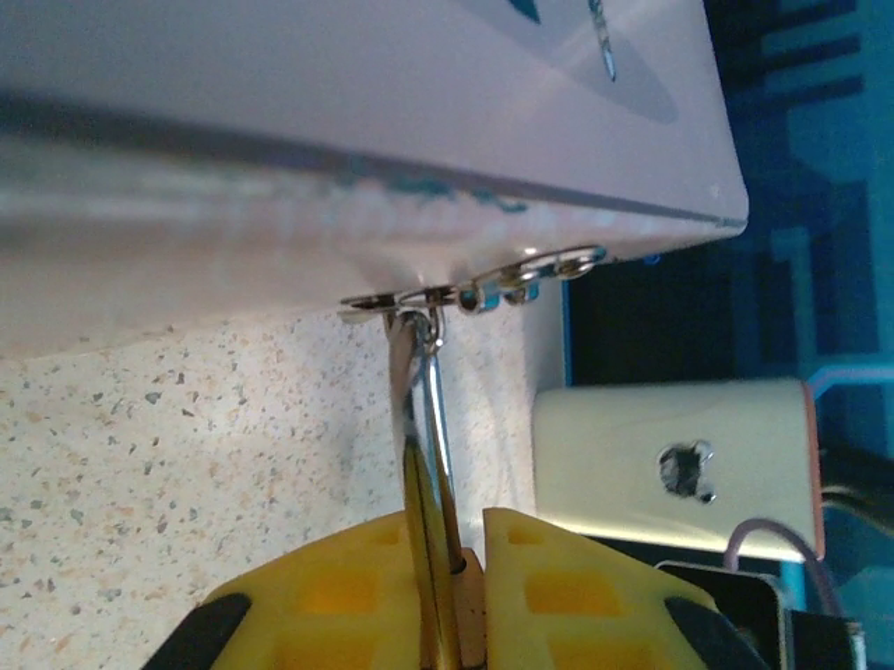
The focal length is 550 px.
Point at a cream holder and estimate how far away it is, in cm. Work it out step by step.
Location: (671, 461)
Edge pixels: (535, 475), (817, 466)
Size in the image = sqrt((817 - 535)^2 + (475 - 466)^2) = 282 px
Physical size ≈ 20.1 cm
Depth = focal length * physical size / size in the image = 550 * 20.1 / 282 = 39.2 cm
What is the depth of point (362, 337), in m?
0.236
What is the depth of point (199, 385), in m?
0.158
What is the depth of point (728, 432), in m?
0.393
